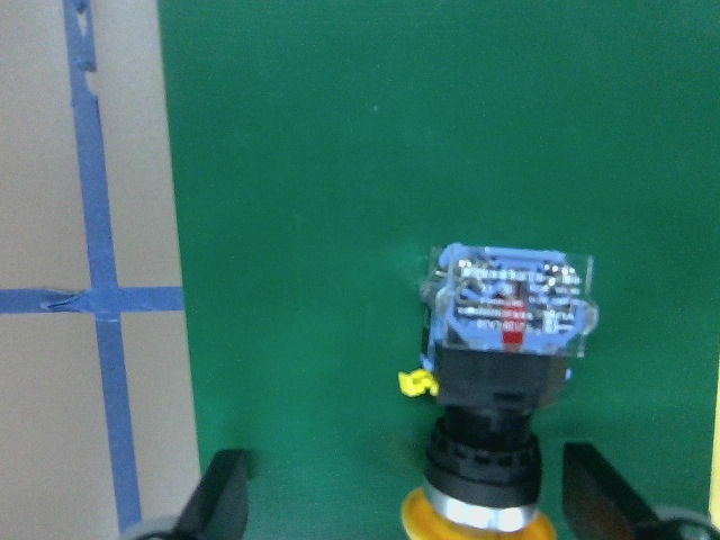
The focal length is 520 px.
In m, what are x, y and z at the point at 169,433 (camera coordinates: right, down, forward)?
(-0.083, 0.070, 0.218)

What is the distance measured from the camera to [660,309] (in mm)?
146

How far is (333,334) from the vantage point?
145 mm

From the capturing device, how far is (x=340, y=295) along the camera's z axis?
0.14m

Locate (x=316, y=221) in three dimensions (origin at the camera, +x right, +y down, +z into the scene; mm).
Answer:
(-13, -12, 141)

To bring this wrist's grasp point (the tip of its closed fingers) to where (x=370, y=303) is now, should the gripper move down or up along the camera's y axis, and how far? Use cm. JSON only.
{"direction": "up", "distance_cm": 5.0}

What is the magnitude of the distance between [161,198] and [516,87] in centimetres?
13.9

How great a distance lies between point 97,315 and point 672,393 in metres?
0.21

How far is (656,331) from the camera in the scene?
14.7 centimetres

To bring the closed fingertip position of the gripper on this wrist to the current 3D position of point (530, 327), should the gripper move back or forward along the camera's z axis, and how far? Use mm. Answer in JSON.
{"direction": "back", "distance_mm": 27}

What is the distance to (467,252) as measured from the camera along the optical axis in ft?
0.46

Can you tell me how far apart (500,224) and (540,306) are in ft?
0.08

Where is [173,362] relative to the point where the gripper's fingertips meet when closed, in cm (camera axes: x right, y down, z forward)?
(-9.0, -2.0, 5.5)

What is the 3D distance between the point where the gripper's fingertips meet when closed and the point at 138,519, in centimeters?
13.4

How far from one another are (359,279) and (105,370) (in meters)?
0.13

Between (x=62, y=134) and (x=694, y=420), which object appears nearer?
(x=694, y=420)

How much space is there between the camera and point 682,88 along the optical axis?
0.14m

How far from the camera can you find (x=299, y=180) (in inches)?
5.47

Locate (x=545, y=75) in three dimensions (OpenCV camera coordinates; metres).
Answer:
(0.047, -0.050, 0.137)

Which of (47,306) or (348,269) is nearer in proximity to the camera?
(348,269)

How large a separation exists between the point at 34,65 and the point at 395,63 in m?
0.15

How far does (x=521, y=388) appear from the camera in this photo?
12.9cm

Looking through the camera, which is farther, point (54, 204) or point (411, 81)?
point (54, 204)

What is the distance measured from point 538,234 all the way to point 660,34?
61mm

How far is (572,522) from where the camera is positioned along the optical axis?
5.52 inches
